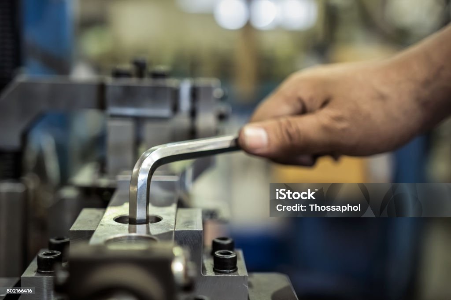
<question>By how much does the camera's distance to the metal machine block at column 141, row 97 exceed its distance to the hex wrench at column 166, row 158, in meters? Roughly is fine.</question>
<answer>The metal machine block at column 141, row 97 is farther by 0.14 meters.</answer>
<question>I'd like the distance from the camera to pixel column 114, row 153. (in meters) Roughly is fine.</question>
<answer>It's roughly 0.61 meters from the lens.</answer>
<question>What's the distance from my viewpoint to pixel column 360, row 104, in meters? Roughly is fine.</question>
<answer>About 0.61 meters.</answer>
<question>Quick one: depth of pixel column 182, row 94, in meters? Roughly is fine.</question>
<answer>Estimated at 0.64 meters.</answer>
